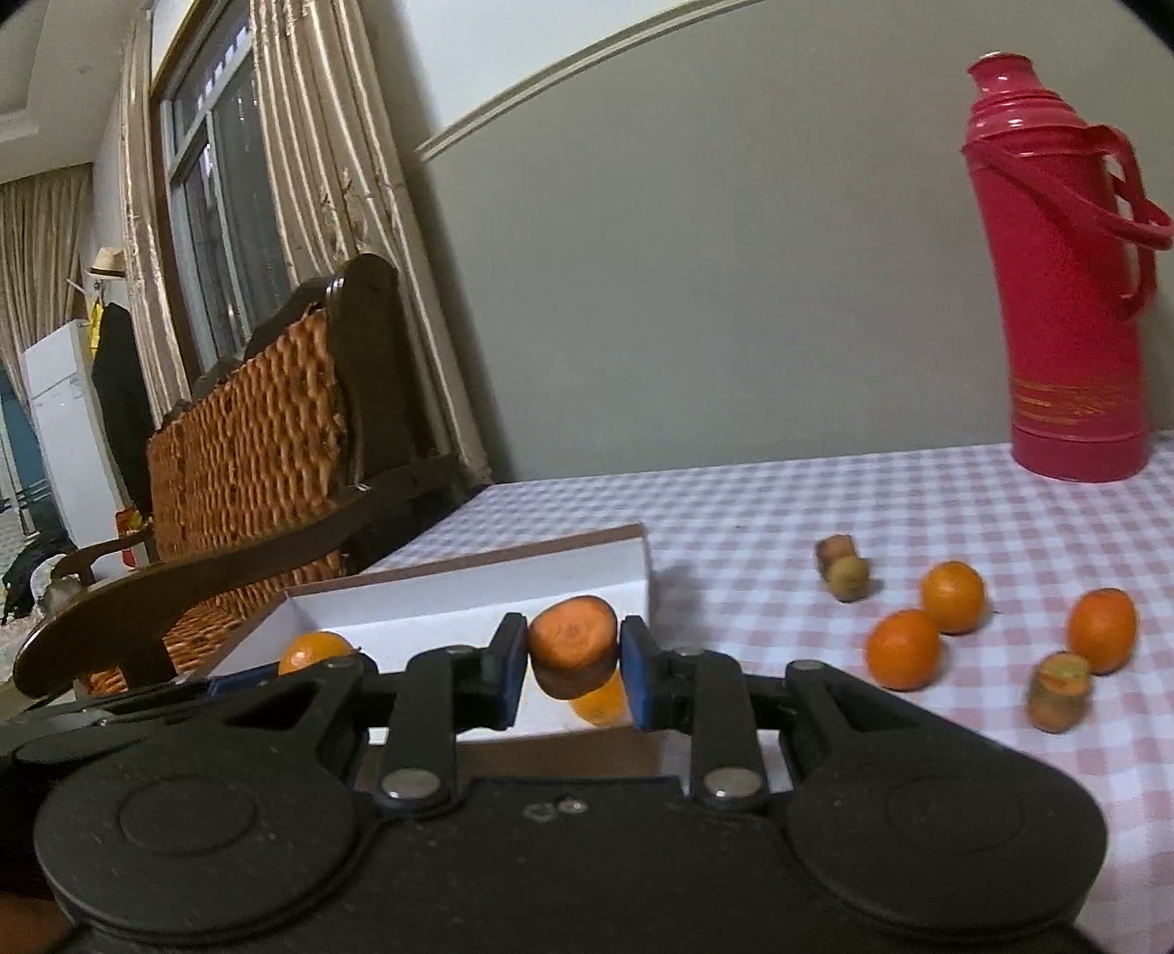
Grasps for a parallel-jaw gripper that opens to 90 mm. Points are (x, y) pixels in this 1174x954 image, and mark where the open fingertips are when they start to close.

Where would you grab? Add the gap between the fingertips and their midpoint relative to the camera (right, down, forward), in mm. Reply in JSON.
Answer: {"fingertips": [[809, 588], [875, 570]], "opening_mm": 45, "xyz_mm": [163, 51, 303]}

